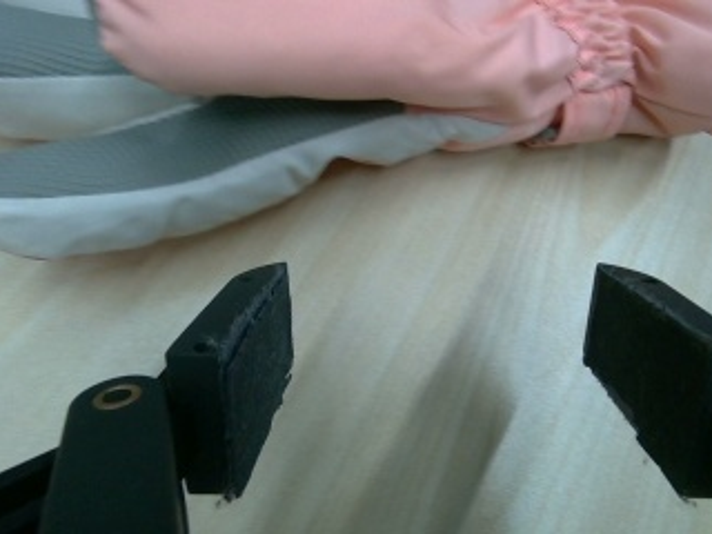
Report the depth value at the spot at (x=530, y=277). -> It's 0.134 metres away.
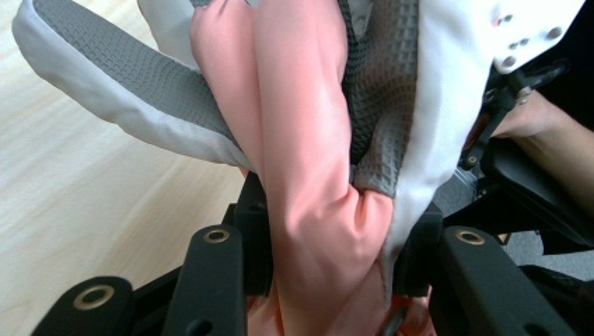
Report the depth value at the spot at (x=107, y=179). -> It's 0.200 metres away.
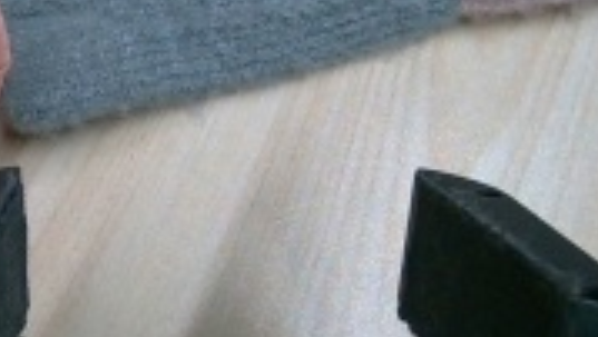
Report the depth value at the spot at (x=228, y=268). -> It's 0.132 metres away.
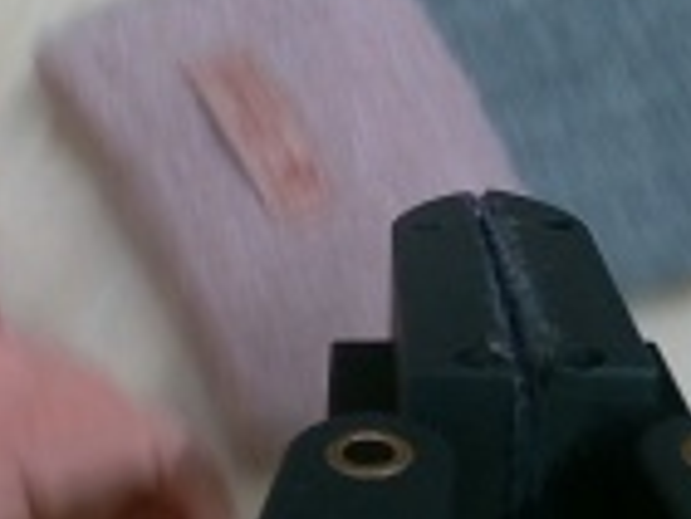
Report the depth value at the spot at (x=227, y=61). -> It's 0.166 metres away.
